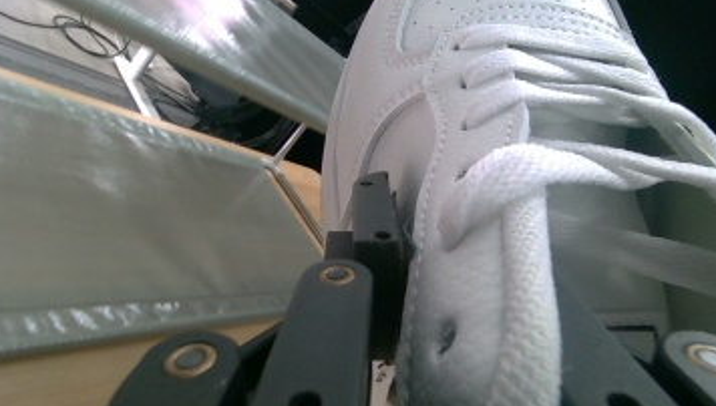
Quick one: depth of the spot at (350, 9)? Measure in cm.
153.6
From this vantage point, how far off is the spot at (83, 236)? Measure in cm.
32.6
What's the distance to the spot at (451, 131) from the camera position? Measure in cm.
9.3
Which would the camera see as farther away: the spot at (51, 390) or the spot at (332, 181)?
spot at (51, 390)
Along the viewing direction, how far away is the spot at (3, 33)? Measure in cm.
155.9
how far away is the spot at (27, 252) from the camera in this shot
Measure in cm.
28.6
